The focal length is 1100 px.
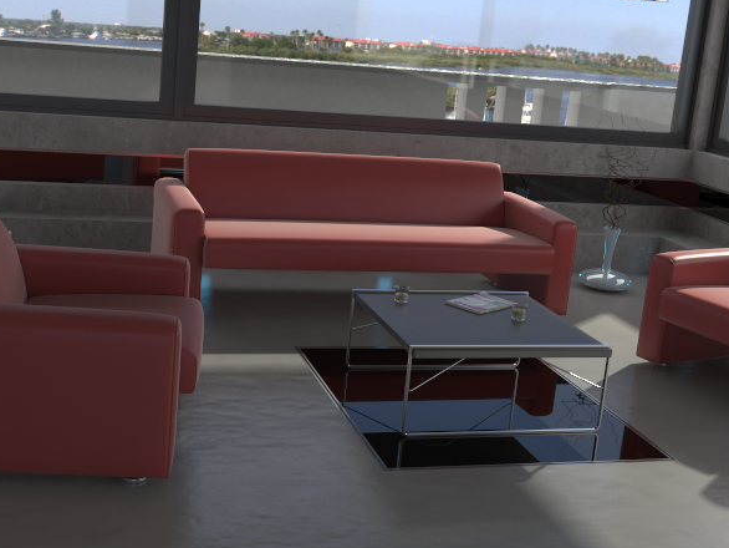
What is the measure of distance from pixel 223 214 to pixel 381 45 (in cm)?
201

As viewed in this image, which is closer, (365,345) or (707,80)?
(365,345)

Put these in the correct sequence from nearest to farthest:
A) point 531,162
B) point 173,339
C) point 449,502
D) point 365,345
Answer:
point 173,339
point 449,502
point 365,345
point 531,162

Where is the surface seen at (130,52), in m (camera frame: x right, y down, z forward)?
(-1.66, -1.56, 7.72)

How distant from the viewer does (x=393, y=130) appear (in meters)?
8.36

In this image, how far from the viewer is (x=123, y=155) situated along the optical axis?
25.4ft

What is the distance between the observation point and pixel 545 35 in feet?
28.2

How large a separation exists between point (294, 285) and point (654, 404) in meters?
2.65

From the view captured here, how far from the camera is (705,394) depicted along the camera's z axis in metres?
6.08

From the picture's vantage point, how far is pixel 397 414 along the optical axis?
535 cm

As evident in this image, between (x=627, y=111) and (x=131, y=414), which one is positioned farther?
(x=627, y=111)

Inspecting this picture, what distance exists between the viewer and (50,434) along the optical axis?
419cm

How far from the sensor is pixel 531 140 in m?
8.71

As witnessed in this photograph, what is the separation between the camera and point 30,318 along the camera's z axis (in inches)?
161

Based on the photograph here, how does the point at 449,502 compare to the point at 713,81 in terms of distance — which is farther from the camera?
the point at 713,81

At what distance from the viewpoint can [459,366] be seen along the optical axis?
6116mm

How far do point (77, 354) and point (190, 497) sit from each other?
0.71 m

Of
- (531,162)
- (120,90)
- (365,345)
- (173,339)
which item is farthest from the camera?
(531,162)

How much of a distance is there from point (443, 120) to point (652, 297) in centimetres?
269

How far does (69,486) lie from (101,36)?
4.24 meters

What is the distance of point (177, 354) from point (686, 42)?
245 inches

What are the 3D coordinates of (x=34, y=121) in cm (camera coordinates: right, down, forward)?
(-227, -105, 751)

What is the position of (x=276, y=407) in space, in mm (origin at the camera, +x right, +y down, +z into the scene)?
(-418, 636, 5265)
